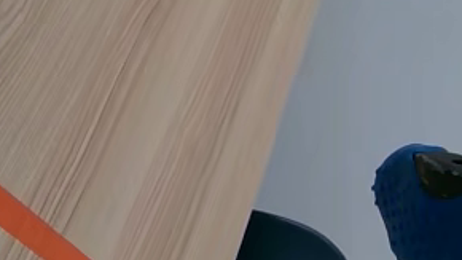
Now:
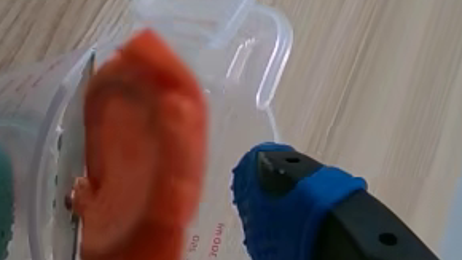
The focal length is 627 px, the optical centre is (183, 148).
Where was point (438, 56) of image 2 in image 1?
out of view
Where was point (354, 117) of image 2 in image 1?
out of view
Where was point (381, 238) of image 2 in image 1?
on the gripper
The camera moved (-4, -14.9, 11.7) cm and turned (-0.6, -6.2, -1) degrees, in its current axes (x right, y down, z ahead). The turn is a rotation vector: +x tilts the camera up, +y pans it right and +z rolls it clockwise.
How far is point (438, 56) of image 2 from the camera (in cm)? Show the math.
Same point in image 1: out of view, so can't triangulate
Depth ≈ 51.8 cm
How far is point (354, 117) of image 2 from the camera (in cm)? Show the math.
Same point in image 1: out of view, so can't triangulate
Depth ≈ 41.1 cm
